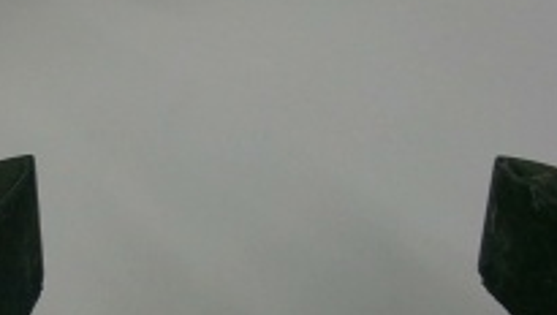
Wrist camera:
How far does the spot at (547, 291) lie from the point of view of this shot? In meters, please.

About 0.088 meters.

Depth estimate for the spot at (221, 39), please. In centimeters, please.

About 23.1 centimeters.

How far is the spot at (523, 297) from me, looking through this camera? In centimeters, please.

About 9.4 centimeters.

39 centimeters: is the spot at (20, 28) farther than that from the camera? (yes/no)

No.

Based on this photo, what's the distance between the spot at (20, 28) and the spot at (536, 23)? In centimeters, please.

About 20.5 centimeters.

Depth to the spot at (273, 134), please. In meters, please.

About 0.202 meters.

